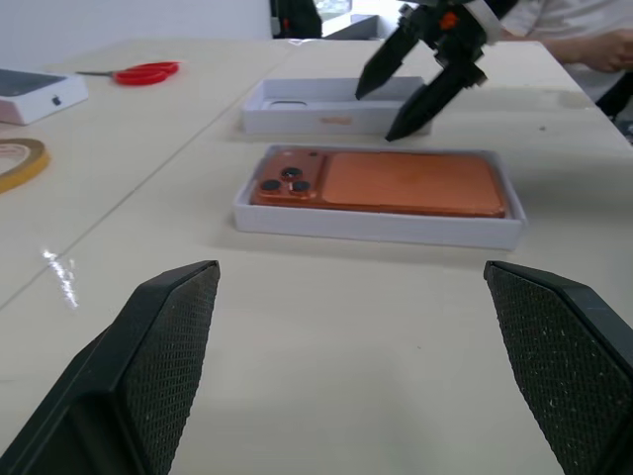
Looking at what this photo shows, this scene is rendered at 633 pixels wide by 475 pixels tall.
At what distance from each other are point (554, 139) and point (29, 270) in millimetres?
422

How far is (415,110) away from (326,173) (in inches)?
4.02

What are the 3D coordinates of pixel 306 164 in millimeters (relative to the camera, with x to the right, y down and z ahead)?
(-8, -53, 278)

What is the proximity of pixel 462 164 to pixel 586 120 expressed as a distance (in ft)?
0.68

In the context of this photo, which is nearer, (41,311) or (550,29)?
(41,311)

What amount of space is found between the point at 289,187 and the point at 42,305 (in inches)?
6.18

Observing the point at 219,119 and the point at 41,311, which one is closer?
the point at 41,311

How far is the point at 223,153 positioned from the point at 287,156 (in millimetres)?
90

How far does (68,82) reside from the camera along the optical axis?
0.47 metres

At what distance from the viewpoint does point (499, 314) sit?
9.6 centimetres

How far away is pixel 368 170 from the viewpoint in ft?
0.89

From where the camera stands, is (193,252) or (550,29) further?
(550,29)

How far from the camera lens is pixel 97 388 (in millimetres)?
55

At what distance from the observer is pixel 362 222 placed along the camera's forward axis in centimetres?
23.7

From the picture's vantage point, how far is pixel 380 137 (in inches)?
14.29

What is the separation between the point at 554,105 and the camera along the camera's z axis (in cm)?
41.5

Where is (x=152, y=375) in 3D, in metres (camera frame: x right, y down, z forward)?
(-0.028, 0.023, 0.065)

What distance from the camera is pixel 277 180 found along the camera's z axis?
10.18 inches

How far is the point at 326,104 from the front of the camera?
1.377ft

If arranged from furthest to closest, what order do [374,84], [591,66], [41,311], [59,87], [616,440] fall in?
[591,66] > [59,87] > [374,84] > [41,311] > [616,440]

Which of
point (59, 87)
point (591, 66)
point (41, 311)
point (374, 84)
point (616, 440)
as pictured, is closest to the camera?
point (616, 440)

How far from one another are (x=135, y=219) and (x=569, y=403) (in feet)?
0.90

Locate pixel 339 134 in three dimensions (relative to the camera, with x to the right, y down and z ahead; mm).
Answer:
(21, -101, 373)
